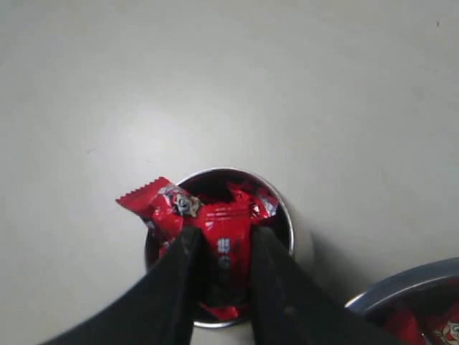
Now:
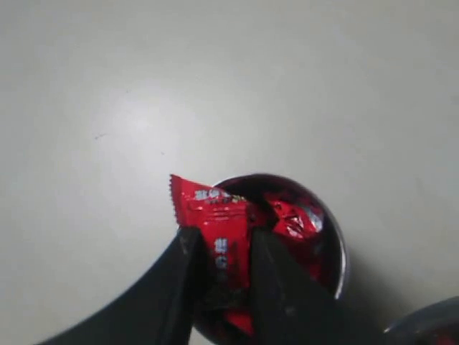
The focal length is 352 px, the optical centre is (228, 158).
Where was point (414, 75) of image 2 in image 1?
[373, 73]
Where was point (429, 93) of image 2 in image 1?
[388, 88]
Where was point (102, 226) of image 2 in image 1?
[96, 234]
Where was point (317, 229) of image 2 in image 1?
[270, 215]
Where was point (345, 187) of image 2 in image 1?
[315, 182]
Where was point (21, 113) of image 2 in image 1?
[20, 137]
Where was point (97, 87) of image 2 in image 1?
[88, 107]
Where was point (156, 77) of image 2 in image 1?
[141, 94]
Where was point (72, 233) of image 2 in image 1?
[69, 243]
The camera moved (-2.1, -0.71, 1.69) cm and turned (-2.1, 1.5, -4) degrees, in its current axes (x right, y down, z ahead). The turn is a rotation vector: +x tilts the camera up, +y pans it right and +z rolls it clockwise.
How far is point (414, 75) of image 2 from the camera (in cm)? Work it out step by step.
Same point in image 1: (373, 73)
Lens distortion: small
Without the rotation = (373, 73) rotated by (2.1, -1.5, 4) degrees = (370, 70)
Disparity in x = 370 − 414 = -44 px
Pixels from centre = 370 − 228 = 142 px
Depth = (focal length × move right − pixels from centre × move ahead) / disparity = (352 × (-2.1) − 142 × 1.69) / (-44) = (-739.2 − 239.98) / (-44) = -979.18 / (-44) = 22.3 cm
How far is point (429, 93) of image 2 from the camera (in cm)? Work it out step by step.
Same point in image 1: (388, 88)
Lens distortion: small
Without the rotation = (388, 88) rotated by (2.1, -1.5, 4) degrees = (383, 86)
Disparity in x = 383 − 429 = -46 px
Pixels from centre = 383 − 228 = 155 px
Depth = (focal length × move right − pixels from centre × move ahead) / disparity = (352 × (-2.1) − 155 × 1.69) / (-46) = (-739.2 − 261.95) / (-46) = -1001.15 / (-46) = 21.8 cm
